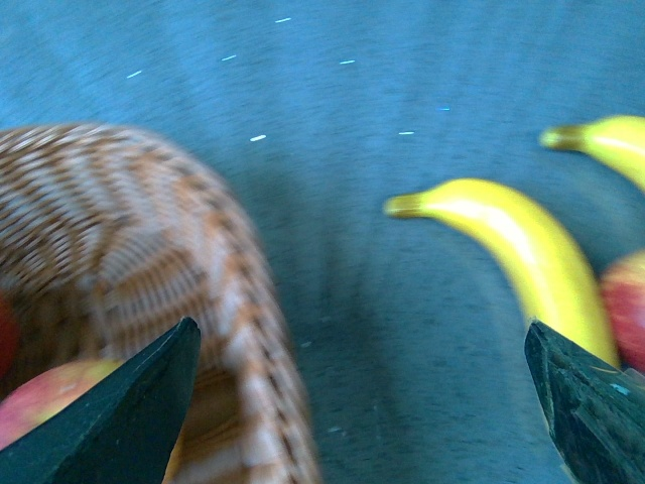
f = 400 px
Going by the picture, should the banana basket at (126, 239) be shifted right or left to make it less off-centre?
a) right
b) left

a) right

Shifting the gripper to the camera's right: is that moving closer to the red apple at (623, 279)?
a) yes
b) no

a) yes

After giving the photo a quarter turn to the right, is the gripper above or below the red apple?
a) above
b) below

a) above

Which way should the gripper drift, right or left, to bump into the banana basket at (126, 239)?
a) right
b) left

b) left

